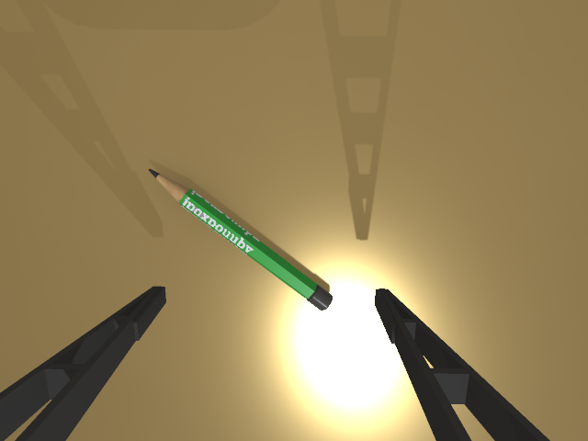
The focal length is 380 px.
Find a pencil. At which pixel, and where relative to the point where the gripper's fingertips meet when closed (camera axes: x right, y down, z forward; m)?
[246,243], offset (-0.012, -0.021, 0.014)

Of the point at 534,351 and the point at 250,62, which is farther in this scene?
the point at 534,351

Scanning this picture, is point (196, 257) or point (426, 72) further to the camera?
point (196, 257)

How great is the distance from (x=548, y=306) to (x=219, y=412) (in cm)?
18.1

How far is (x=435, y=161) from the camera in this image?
0.17m

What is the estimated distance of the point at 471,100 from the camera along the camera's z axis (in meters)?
0.17

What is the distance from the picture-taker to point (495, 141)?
171 millimetres

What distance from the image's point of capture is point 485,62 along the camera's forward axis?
6.41 inches

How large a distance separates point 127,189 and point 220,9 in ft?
0.29

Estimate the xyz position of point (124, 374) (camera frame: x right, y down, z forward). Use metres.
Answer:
(-0.090, 0.082, 0.202)

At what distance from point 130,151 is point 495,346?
0.20 m

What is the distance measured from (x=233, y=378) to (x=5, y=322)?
0.12 m

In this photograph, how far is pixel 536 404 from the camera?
20.5cm

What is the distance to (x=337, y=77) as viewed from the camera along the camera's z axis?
6.48 inches

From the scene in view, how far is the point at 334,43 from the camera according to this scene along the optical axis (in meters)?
0.16

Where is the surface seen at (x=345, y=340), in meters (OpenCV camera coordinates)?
(0.027, 0.062, 0.196)

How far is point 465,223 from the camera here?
0.592 ft
